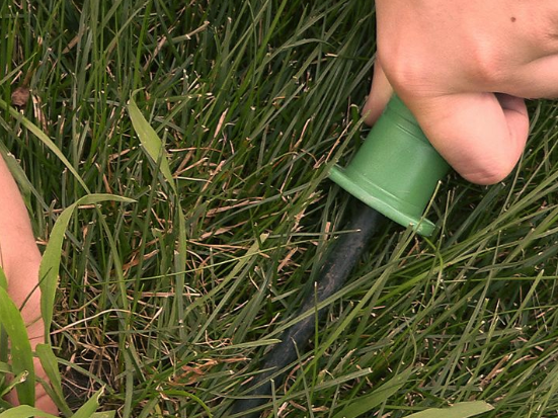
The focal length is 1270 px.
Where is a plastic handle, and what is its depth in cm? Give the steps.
Location: (395, 169)
Edge pixels: (389, 100), (405, 226)
Apparent span = √((405 - 389)² + (226 - 100)²) = 127 px
Physical span ≈ 4.6 cm
Distance = focal length × physical span / apparent span = 1270 × 4.6 / 127 = 46.0 cm
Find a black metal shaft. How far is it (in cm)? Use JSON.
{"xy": [301, 329], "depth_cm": 46.6}
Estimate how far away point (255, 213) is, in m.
0.48
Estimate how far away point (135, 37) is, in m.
0.49
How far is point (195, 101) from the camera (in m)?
0.48
